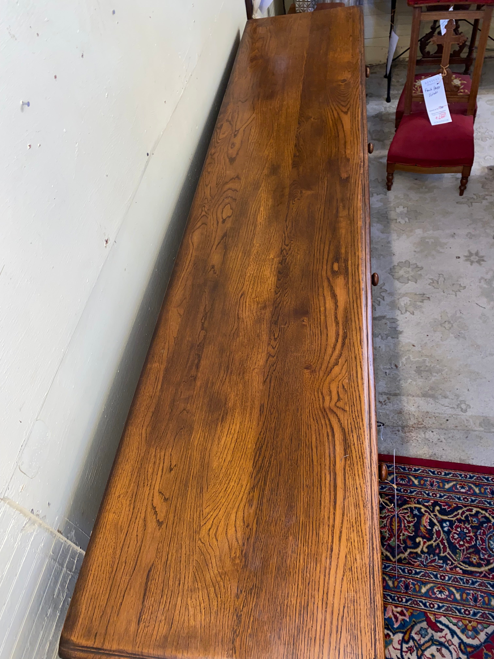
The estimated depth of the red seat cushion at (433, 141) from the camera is 319.3 centimeters.
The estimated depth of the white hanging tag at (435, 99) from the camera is 315.4 centimeters.
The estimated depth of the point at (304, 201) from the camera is 215.2 centimeters.
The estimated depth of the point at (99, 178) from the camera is 182.9 centimeters.
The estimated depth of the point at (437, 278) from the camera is 306.4 centimeters.
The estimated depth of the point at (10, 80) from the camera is 157.4 centimeters.
